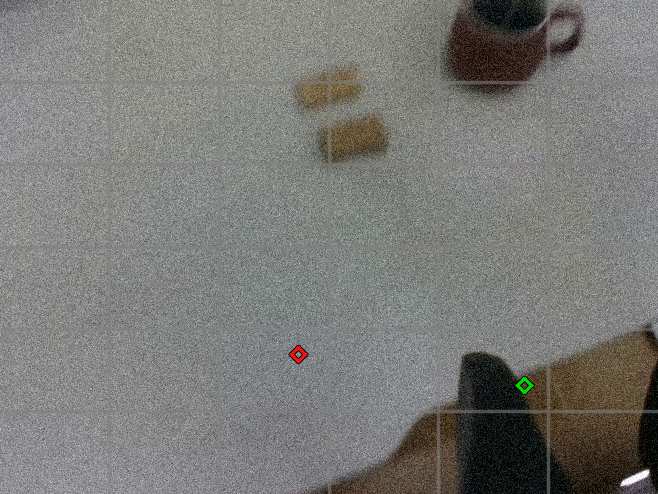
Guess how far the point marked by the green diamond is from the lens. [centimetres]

53 centimetres

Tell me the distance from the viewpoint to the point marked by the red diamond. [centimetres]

54 centimetres

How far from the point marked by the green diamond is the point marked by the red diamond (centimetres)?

19 centimetres

